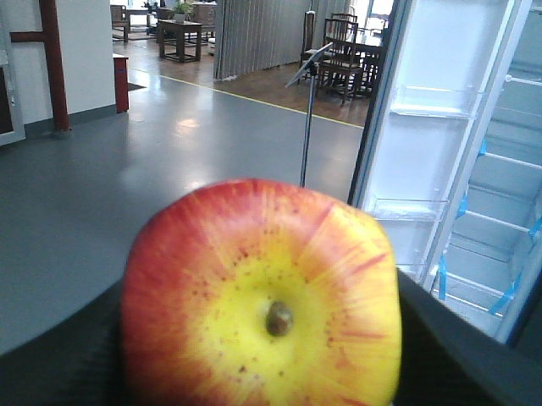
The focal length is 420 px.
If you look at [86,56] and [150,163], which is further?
[86,56]

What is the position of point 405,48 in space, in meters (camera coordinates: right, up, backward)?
(0.409, 0.422, -1.261)

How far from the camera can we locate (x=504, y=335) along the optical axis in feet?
5.648

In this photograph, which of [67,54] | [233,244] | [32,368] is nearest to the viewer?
[32,368]

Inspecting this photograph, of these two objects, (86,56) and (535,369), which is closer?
(535,369)

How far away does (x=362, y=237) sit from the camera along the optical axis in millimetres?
93

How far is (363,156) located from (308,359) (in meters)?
1.387

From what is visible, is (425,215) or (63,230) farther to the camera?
(63,230)

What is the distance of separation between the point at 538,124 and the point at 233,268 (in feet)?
6.888

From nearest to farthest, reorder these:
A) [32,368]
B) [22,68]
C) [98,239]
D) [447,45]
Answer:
[32,368] → [447,45] → [98,239] → [22,68]

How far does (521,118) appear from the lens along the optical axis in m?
1.832

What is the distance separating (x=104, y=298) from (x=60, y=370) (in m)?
0.029

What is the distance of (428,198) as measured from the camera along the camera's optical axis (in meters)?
1.529

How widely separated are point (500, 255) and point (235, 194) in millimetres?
2246

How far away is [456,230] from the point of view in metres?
2.096

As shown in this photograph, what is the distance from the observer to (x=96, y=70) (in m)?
3.829

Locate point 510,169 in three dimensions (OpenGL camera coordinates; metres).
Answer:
(1.099, 0.088, -1.917)

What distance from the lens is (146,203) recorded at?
2762mm

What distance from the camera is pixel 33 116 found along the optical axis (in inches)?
134.12

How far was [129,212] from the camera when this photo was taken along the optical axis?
264.4 centimetres

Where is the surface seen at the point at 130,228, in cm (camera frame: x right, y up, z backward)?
(-81.4, -23.6, -248.1)

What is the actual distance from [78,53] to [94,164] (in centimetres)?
109.2

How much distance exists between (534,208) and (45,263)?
2.326 metres
